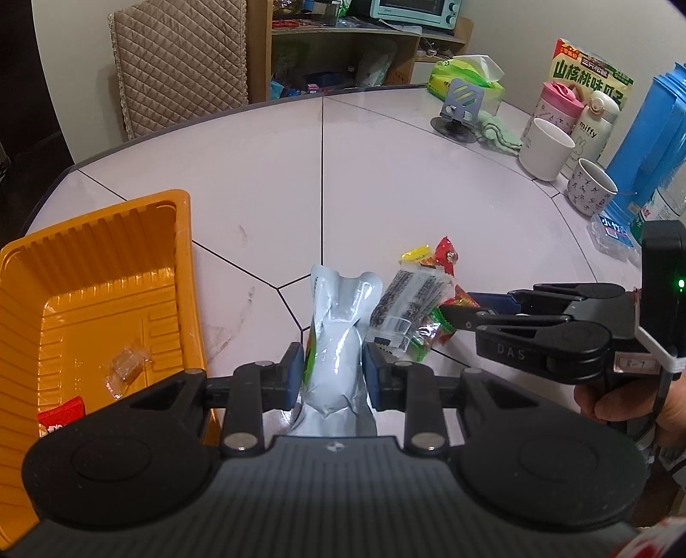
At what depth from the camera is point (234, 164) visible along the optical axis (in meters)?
0.373

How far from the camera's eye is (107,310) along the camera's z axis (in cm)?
23.4

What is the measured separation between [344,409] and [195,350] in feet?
0.292

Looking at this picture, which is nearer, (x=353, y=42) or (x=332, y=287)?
(x=332, y=287)

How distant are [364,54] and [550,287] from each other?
132.6cm

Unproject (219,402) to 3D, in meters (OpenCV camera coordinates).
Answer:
(-0.036, 0.041, 0.090)

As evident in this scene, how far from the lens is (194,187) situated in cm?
34.1

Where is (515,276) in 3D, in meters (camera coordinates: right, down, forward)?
(0.198, 0.005, 0.310)

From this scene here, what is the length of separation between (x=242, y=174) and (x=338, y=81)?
3.427 feet

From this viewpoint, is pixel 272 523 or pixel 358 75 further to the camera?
pixel 358 75

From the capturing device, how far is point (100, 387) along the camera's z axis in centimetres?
19.4

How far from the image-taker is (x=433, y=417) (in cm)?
6.9

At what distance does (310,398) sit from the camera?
0.138 m

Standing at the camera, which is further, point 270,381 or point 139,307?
point 139,307

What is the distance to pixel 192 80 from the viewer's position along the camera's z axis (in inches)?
32.14

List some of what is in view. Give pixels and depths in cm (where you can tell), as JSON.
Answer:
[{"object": "red packet", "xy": [61, 413]}, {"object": "phone stand", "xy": [460, 107], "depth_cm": 44.2}, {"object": "blue jug", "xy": [644, 142]}, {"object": "patterned cup", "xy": [588, 187], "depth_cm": 36.8}, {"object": "clear-wrapped candy", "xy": [124, 368]}, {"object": "white mug", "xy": [543, 148], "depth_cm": 39.9}]

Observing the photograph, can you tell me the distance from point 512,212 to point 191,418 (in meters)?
0.431

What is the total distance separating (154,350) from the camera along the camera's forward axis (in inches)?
8.71
